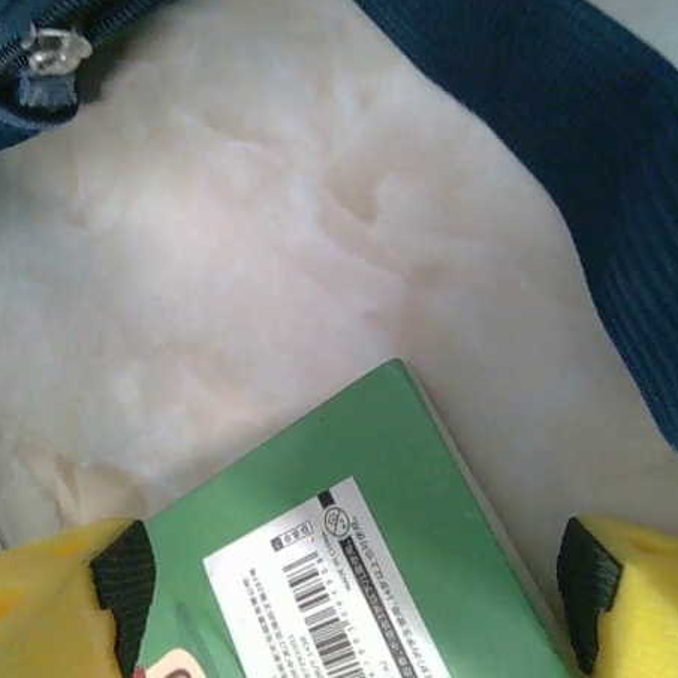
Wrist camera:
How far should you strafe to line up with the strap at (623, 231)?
1.4 in to the right
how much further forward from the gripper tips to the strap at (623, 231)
0.2 in
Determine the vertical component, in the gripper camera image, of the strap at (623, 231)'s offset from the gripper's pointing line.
2.0 in up
